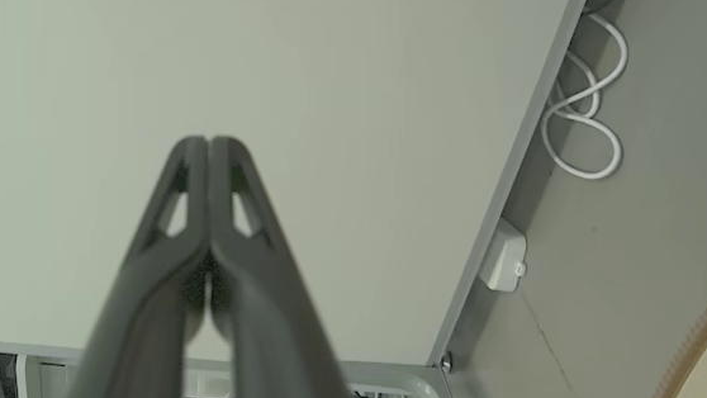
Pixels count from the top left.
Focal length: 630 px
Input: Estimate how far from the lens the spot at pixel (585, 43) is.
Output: 86.6 centimetres
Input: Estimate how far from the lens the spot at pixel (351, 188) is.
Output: 86.6 centimetres
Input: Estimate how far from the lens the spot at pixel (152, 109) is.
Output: 73.6 centimetres
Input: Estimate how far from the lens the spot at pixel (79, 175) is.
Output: 77.0 centimetres
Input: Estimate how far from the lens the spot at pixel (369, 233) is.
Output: 92.1 centimetres
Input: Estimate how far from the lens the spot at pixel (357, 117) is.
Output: 80.2 centimetres
